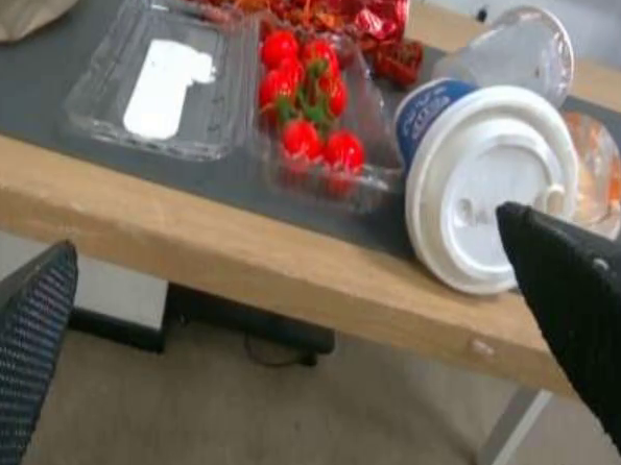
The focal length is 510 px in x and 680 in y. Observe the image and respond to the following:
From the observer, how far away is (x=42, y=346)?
0.317 feet

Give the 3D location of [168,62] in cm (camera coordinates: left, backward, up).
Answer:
(10.4, -35.9, 9.3)

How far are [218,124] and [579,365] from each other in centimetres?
23.6

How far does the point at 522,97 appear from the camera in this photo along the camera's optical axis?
263 millimetres

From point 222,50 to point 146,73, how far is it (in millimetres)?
71

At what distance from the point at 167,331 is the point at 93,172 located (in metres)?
0.968

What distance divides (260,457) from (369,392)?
0.345m

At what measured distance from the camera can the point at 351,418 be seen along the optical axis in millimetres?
1225

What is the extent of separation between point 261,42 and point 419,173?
0.211 metres

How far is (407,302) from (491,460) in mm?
1090

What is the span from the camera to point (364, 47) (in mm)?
506

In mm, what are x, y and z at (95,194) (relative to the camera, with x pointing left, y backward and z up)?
(109, -245, 14)

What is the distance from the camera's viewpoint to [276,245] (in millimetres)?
269

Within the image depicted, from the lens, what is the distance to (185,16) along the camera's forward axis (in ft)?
1.367

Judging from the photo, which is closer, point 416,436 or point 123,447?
point 123,447

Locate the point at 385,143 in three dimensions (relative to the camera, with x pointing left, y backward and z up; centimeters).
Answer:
(-4.5, -32.2, 4.1)

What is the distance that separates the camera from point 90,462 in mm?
919

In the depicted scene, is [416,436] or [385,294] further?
[416,436]

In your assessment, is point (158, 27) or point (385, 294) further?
point (158, 27)

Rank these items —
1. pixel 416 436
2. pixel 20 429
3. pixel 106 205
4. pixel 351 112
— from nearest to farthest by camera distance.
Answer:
1. pixel 20 429
2. pixel 106 205
3. pixel 351 112
4. pixel 416 436

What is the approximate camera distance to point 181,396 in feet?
3.567

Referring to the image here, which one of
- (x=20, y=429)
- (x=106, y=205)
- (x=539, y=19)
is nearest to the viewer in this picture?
(x=20, y=429)

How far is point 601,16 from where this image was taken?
3.073 meters
